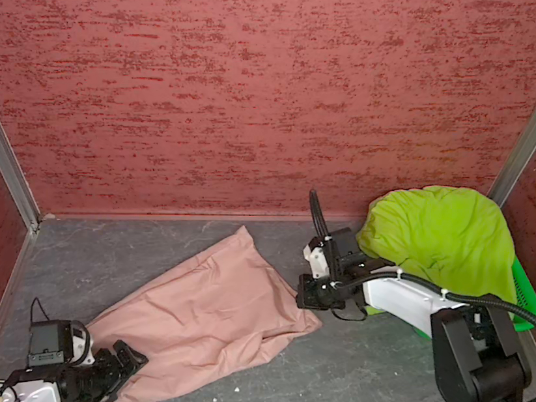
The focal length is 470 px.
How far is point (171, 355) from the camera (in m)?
0.949
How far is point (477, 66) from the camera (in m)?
0.948
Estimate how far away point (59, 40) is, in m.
0.908
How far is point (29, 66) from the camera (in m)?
0.951
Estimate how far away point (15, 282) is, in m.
1.155
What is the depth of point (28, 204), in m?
1.212
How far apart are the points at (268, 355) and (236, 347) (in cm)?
8.3
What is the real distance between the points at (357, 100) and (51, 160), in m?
0.720
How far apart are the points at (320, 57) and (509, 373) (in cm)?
66.4
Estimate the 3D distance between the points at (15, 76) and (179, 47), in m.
0.350
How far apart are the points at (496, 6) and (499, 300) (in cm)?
60.3
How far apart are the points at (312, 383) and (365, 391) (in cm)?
10.4
